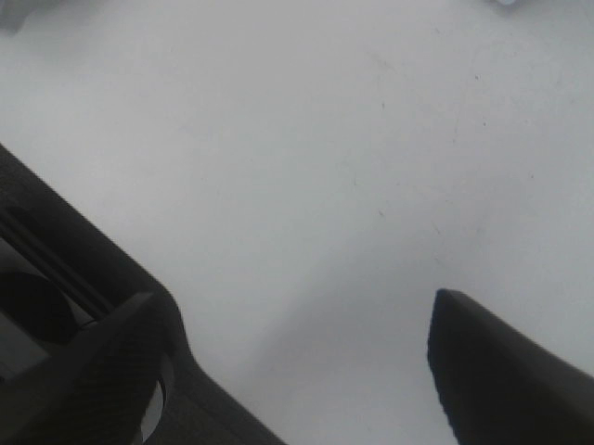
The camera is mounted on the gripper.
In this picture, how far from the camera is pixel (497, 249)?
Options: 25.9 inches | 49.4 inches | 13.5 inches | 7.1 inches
13.5 inches
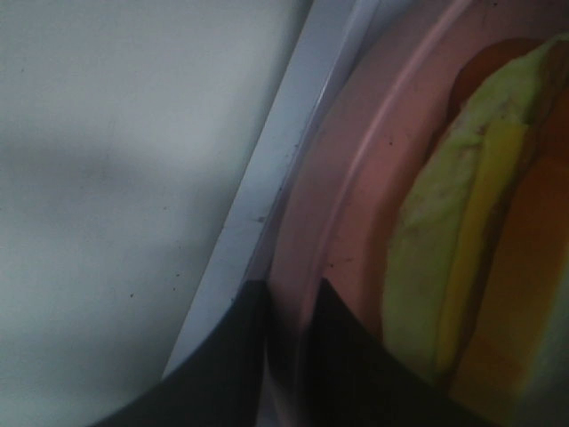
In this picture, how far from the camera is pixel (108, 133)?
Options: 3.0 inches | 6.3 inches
6.3 inches
